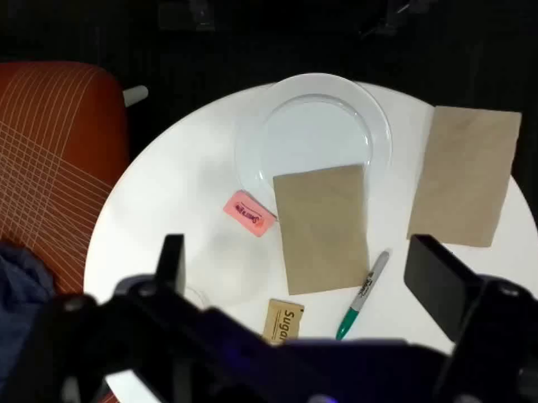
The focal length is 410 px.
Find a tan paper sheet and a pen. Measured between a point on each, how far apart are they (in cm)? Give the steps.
Tan paper sheet: at (320, 229), depth ≈ 51.6 cm
Pen: at (362, 295), depth ≈ 53.1 cm
Offset across the image ≈ 10.4 cm
Depth offset = 53.1 - 51.6 = 1.5 cm
Total distance = sqrt(offset across the image^2 + depth offset^2) = sqrt(10.4^2 + 1.5^2) = 10.5 cm
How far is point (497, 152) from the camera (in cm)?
48.6
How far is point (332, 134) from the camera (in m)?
0.49
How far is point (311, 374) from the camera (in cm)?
7.5
